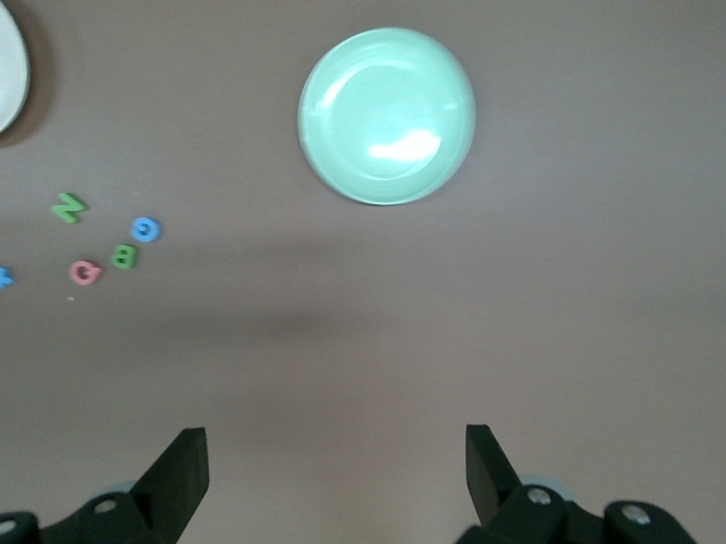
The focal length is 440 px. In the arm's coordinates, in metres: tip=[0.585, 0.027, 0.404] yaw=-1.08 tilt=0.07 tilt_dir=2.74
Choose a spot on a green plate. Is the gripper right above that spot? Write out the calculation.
Green plate: pixel (386, 117)
Going straight down, the gripper lands at: (370, 270)
Gap right in the picture ≈ 0.022 m
Gap up in the picture ≈ 0.187 m
Picture right, in the arm's axes = (cos(yaw), sin(yaw)) = (cos(-1.08), sin(-1.08)) = (0.471, -0.882)
Picture up, in the arm's axes = (-sin(yaw), cos(yaw)) = (0.882, 0.471)
Move = gap right × picture right + gap up × picture up = 0.022 × (0.471, -0.882) + 0.187 × (0.882, 0.471) = (0.175, 0.069) m
Target = tip + move = (0.585, 0.027) + (0.175, 0.069) = (0.760, 0.096) m
Distance to move = √(0.175² + 0.069²) = 0.188 m
Lined up (within 0.02 m)? 0.188 ≥ 0.02, so no
